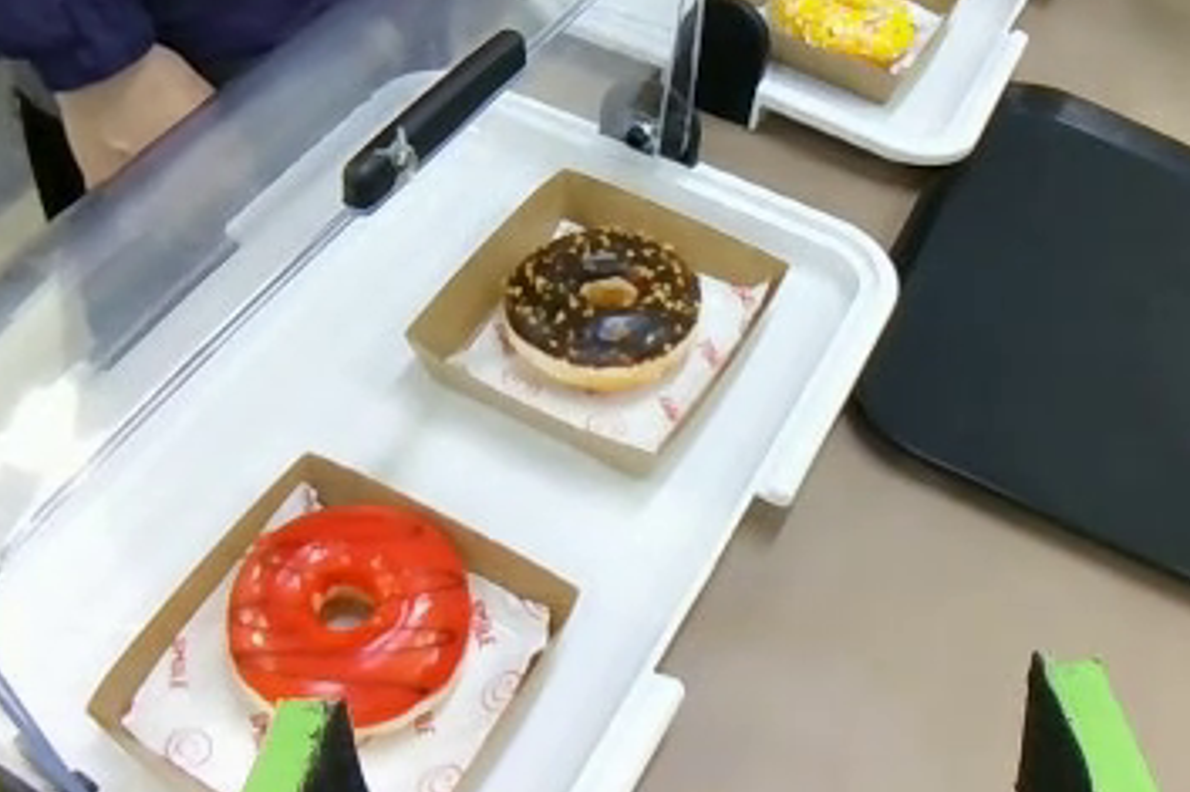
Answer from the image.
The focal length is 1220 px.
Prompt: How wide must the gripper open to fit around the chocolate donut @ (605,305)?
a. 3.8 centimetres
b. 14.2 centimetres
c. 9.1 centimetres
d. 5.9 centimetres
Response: c

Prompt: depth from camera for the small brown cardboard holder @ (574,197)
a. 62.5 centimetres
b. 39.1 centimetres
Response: a

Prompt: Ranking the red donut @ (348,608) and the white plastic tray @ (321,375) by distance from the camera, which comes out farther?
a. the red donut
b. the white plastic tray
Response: b

